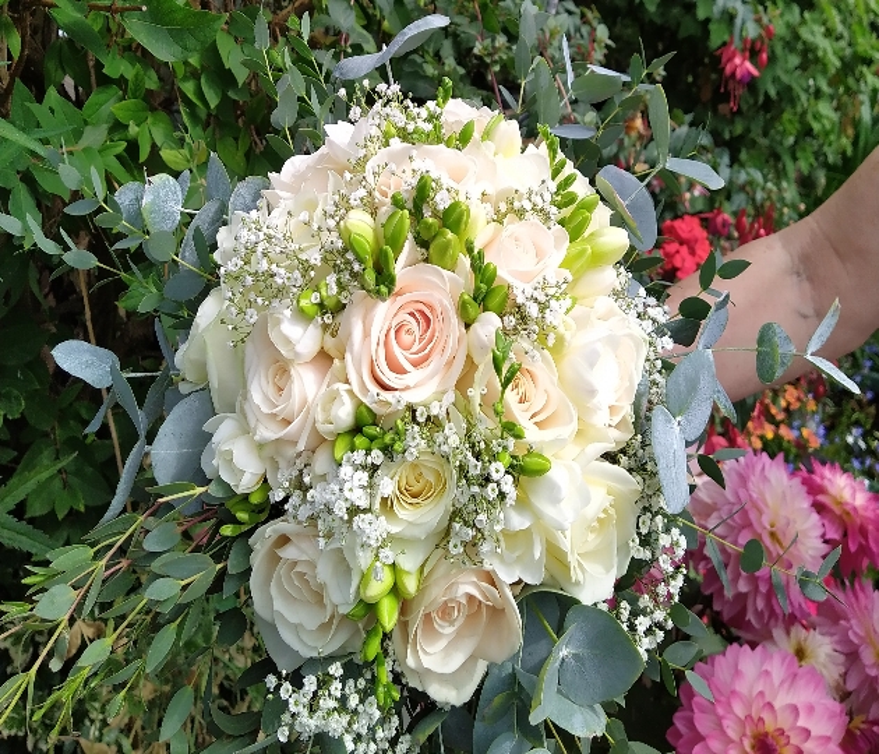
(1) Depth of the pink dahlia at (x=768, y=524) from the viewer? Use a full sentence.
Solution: The distance between the lens and the pink dahlia at (x=768, y=524) is 71.3 centimeters.
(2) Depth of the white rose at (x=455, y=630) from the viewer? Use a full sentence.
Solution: The distance between the lens and the white rose at (x=455, y=630) is 50.4 centimeters.
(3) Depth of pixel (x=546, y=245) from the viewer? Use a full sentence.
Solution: The distance between the lens and pixel (x=546, y=245) is 50.2 centimeters.
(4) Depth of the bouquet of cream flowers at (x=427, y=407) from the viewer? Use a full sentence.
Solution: The distance between the lens and the bouquet of cream flowers at (x=427, y=407) is 48.2 centimeters.
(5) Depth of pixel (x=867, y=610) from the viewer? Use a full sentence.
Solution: The distance between the lens and pixel (x=867, y=610) is 66.5 centimeters.
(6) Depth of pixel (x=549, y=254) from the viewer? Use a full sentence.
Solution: The distance between the lens and pixel (x=549, y=254) is 50.0 centimeters.
